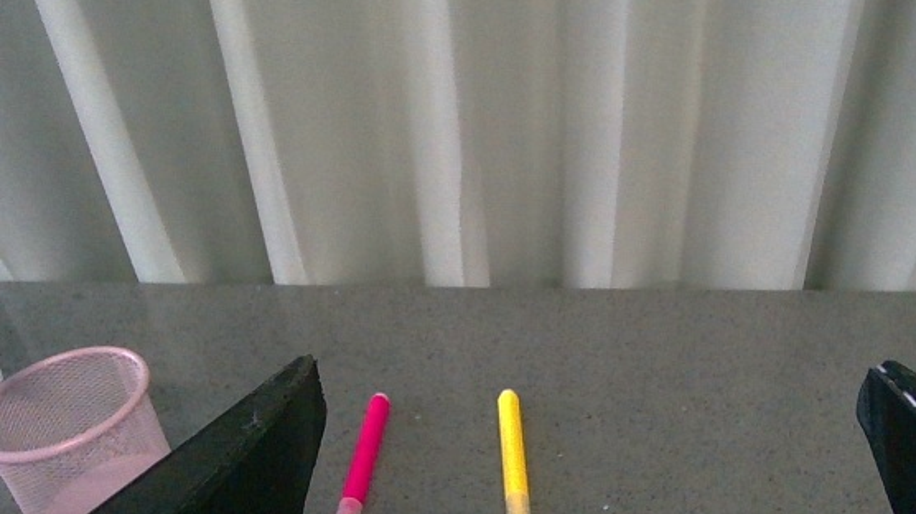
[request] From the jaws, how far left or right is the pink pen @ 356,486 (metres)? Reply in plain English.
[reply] The left/right displacement of the pink pen @ 356,486 relative to the tool tip is 0.120 metres to the left.
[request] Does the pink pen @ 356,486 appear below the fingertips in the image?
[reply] Yes.
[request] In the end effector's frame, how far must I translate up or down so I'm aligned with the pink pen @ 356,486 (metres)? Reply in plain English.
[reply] In gripper coordinates, the vertical correction needed to align with the pink pen @ 356,486 is 0.287 metres down.
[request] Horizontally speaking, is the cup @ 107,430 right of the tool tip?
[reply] no
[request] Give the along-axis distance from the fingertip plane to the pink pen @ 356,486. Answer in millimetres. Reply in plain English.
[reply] The forward offset of the pink pen @ 356,486 from the gripper's fingertips along the gripper's axis is 209 millimetres.
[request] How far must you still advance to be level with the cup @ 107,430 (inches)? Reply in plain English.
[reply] The approach-axis offset between the TCP and the cup @ 107,430 is 6.8 inches.
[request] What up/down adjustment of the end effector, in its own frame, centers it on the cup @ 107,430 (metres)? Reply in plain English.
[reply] The gripper's vertical error to the cup @ 107,430, expressed in its own frame, is 0.199 metres down.
